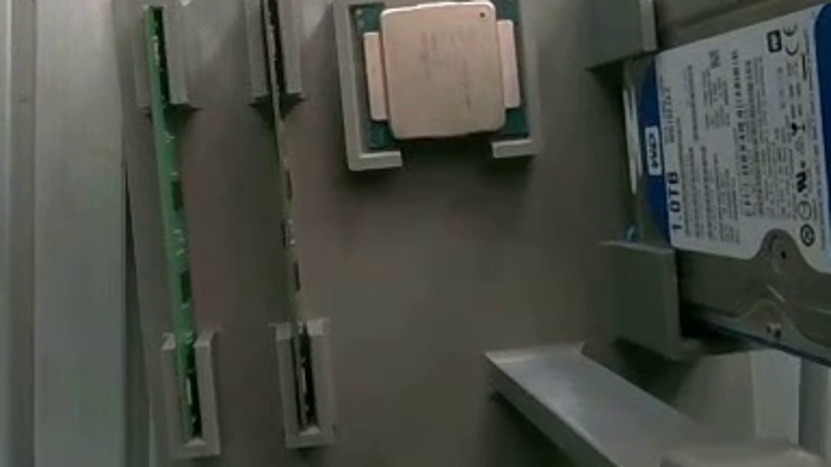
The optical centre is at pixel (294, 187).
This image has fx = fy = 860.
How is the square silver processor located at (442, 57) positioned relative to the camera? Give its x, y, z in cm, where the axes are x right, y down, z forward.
[4.8, -4.2, 27.6]

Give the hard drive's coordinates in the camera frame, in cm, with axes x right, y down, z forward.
[11.5, -1.9, 19.0]

